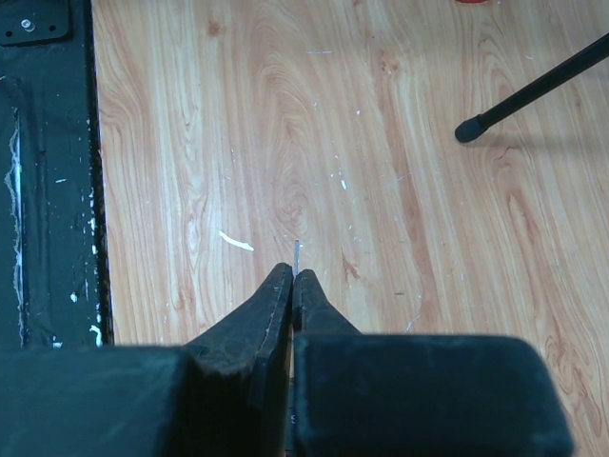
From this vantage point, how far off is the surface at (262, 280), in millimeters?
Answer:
347 mm.
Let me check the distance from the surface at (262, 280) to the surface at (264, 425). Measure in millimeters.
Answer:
277 mm.
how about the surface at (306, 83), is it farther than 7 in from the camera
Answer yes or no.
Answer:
Yes.
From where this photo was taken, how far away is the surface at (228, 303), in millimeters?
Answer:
344 mm.
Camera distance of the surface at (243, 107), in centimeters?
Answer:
37.7 cm.
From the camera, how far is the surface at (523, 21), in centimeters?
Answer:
39.0 cm.
